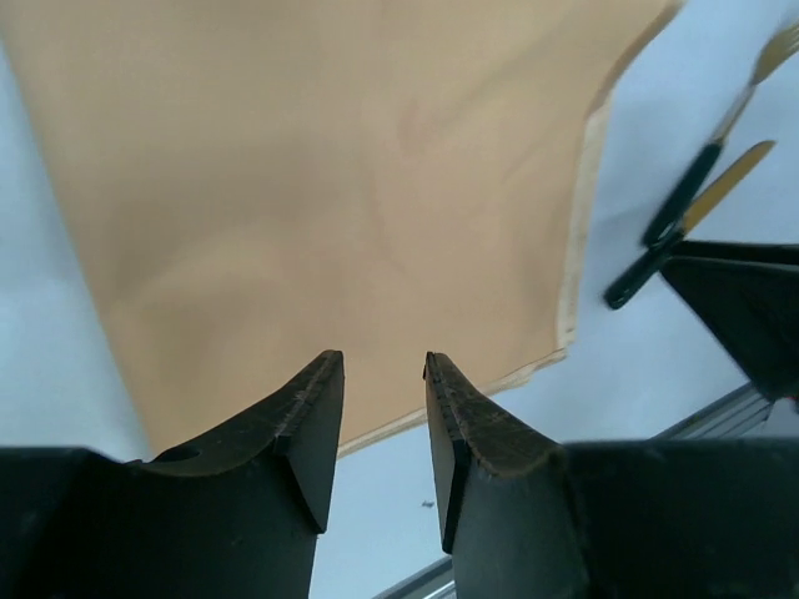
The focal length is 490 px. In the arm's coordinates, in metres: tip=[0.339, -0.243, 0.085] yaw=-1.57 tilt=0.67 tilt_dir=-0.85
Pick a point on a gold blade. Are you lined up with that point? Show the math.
Gold blade: pixel (730, 177)
Where the gripper would land, going straight down: (298, 276)
Error right in the picture ~ 0.344 m
Error up in the picture ~ 0.002 m
Picture right, in the arm's axes = (cos(yaw), sin(yaw)) = (cos(-1.57), sin(-1.57)) = (0.001, -1.000)
Picture up, in the arm's axes = (-sin(yaw), cos(yaw)) = (1.000, 0.001)
Move = error right * picture right + error up * picture up = 0.344 * (0.001, -1.000) + 0.002 * (1.000, 0.001) = (0.002, -0.344) m
Goal = tip + move = (0.339, -0.243) + (0.002, -0.344) = (0.341, -0.587) m
Length of the move = sqrt(0.002**2 + (-0.344)**2) = 0.344 m
Lined up (within 0.02 m)? 0.344 >= 0.02, so no
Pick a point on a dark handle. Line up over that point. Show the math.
Dark handle: pixel (669, 215)
Where the gripper would land, going straight down: (298, 276)
Error right in the picture ~ 0.267 m
Error up in the picture ~ -0.014 m (as if seen from straight overhead; perspective puts the point's pixel above the landing spot)
Picture right, in the arm's axes = (cos(yaw), sin(yaw)) = (cos(-1.57), sin(-1.57)) = (0.001, -1.000)
Picture up, in the arm's axes = (-sin(yaw), cos(yaw)) = (1.000, 0.001)
Move = error right * picture right + error up * picture up = 0.267 * (0.001, -1.000) + (-0.014) * (1.000, 0.001) = (-0.014, -0.267) m
Goal = tip + move = (0.339, -0.243) + (-0.014, -0.267) = (0.325, -0.510) m
Length of the move = sqrt((-0.014)**2 + (-0.267)**2) = 0.267 m
Already lined up (within 0.02 m)? 0.267 >= 0.02, so no
